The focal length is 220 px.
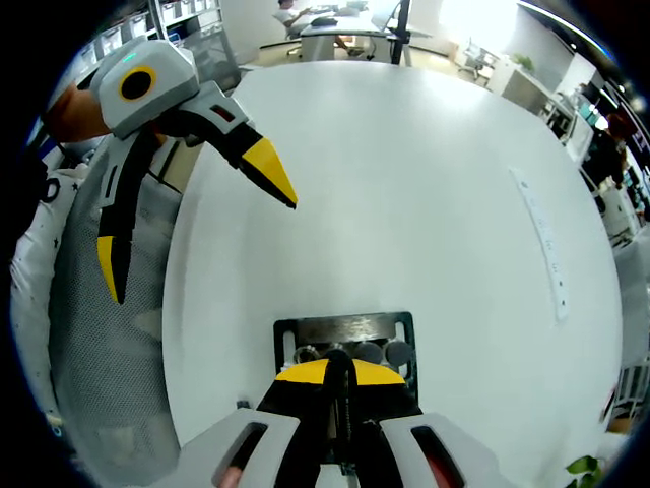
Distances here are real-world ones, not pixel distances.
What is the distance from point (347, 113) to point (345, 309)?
32.4cm

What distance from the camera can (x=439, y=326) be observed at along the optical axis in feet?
0.667

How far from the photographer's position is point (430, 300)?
213 mm

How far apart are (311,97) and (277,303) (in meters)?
0.388

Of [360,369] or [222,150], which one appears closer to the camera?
[360,369]

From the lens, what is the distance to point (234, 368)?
0.188 meters

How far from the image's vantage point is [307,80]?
37.4cm

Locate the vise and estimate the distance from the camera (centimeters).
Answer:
(345, 327), 16.3 centimeters

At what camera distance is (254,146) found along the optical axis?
4.56 inches

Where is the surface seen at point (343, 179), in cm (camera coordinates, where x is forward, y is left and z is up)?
(26.5, -1.3, 10.0)

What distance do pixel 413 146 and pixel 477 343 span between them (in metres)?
0.291

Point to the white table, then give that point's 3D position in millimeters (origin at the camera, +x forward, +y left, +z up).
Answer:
(427, 173), at (272, -133, 120)

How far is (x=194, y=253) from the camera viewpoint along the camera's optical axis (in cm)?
23.1

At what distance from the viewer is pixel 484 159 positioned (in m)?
0.294

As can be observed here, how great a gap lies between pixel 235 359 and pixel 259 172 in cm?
18.4

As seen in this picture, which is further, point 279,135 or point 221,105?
point 279,135

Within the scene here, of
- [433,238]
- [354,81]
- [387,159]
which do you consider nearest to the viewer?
[433,238]

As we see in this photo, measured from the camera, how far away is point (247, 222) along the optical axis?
245 mm

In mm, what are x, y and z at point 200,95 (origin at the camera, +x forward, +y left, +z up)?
(100, 96, 117)
